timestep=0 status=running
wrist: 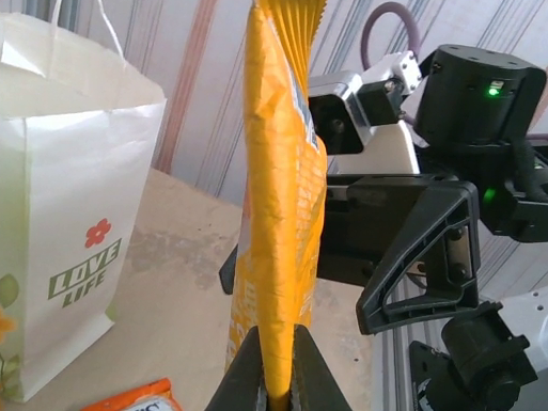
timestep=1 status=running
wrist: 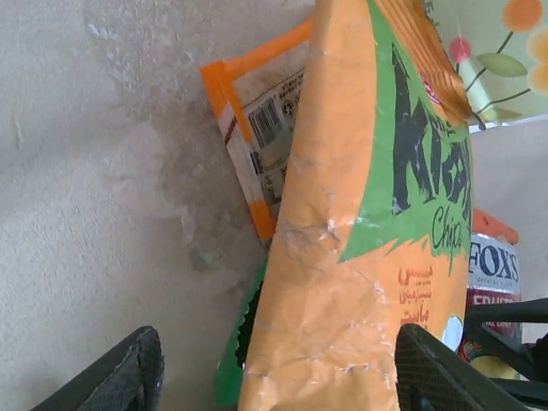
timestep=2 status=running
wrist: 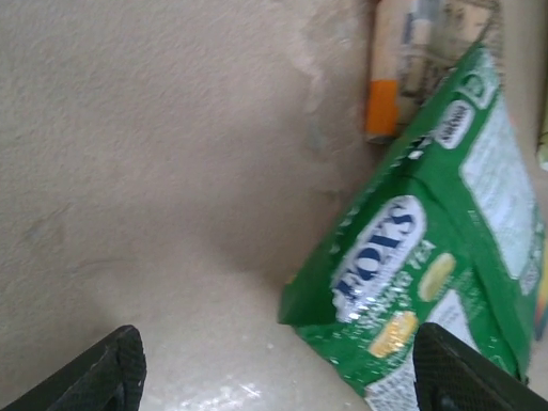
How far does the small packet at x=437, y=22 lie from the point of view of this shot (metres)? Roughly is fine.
0.15 m.
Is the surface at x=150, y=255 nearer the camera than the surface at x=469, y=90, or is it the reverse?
The surface at x=150, y=255.
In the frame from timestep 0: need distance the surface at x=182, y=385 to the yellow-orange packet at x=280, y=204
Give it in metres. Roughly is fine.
0.40 m.
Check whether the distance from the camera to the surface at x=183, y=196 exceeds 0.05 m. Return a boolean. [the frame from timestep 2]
True
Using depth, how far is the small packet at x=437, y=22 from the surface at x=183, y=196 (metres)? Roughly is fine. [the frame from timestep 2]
0.11 m.
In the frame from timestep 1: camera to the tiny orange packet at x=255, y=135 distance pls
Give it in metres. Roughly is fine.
0.16 m.
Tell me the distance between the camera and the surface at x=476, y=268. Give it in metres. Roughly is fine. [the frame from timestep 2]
0.15 m.
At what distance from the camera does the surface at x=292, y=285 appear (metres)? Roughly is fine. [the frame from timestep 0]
0.07 m.
